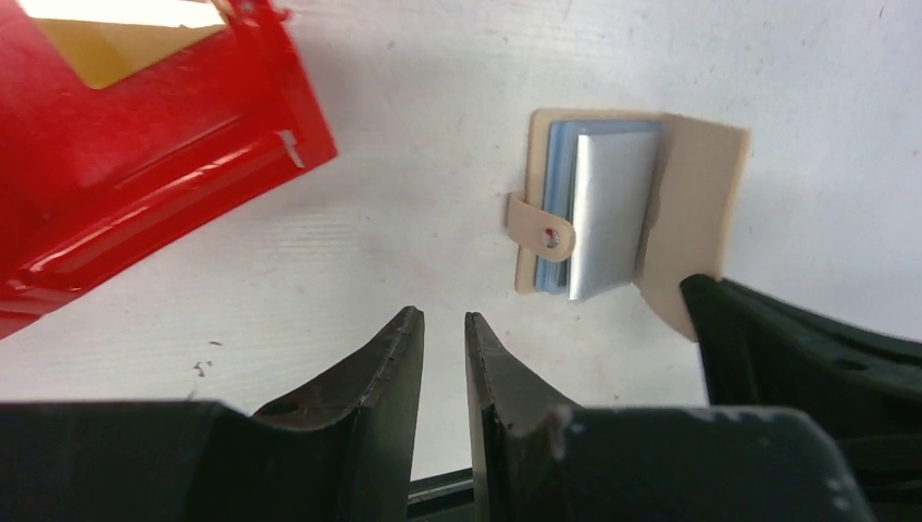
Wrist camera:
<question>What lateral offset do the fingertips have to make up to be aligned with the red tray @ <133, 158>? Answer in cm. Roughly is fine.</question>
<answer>12 centimeters left</answer>
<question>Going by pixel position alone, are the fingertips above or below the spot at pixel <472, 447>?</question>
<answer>Above</answer>
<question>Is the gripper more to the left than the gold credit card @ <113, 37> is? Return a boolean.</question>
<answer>False</answer>
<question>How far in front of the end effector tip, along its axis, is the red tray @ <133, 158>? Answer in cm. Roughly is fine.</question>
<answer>~7 centimeters</answer>
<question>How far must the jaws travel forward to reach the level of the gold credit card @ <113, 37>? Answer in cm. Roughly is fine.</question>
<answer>~8 centimeters</answer>
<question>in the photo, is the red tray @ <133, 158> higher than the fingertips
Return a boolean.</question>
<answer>True</answer>
